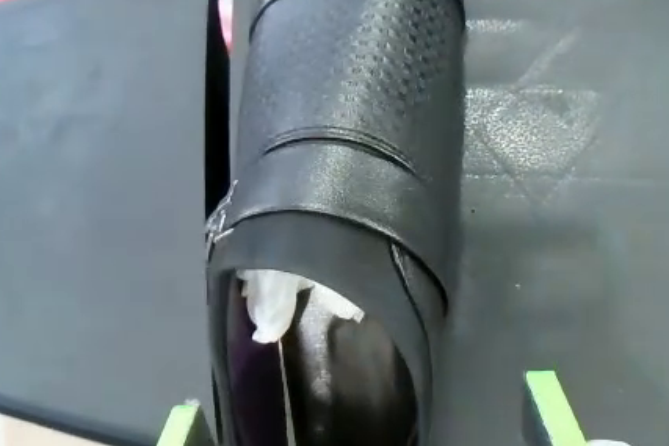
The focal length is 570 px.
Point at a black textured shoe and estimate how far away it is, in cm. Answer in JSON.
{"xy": [343, 199], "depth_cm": 14.6}
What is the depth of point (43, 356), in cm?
28.7
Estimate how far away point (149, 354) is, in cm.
26.9
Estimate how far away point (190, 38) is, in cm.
24.3
